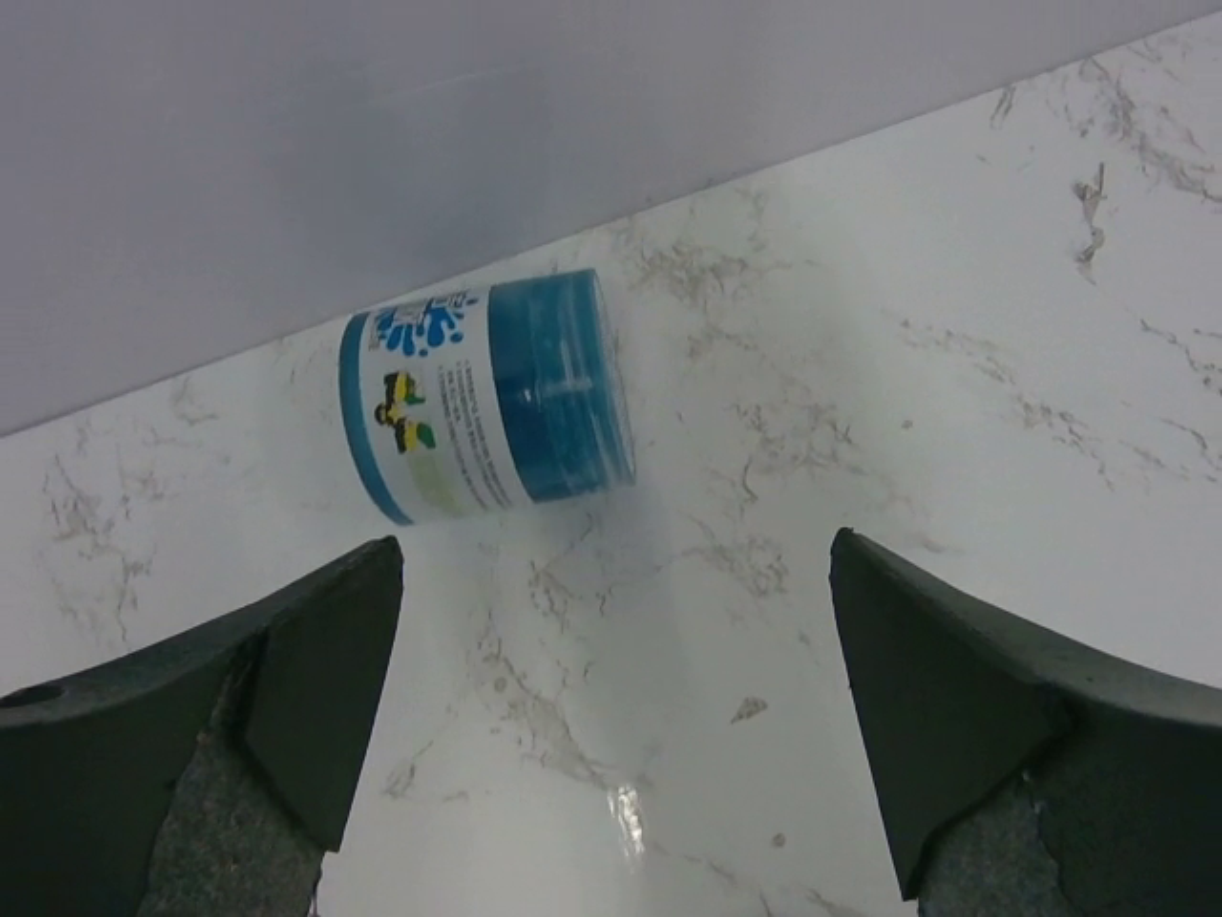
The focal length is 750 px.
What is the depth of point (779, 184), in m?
0.27
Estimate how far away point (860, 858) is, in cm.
21.7
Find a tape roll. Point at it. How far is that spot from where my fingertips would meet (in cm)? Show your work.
Where the fingertips would meet: at (613, 554), depth ~ 14.9 cm
Tape roll: at (487, 392), depth ~ 19.2 cm
Forward = object depth - fingertip depth = 19.2 - 14.9 = 4.3 cm
Right of the fingertips ~ -3.3 cm
Down from the fingertips ~ -3.6 cm
Distance = sqrt(forward**2 + right**2 + down**2) = sqrt(4.3**2 + (-3.3)**2 + (-3.6)**2) = 6.5 cm
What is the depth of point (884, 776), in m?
0.12
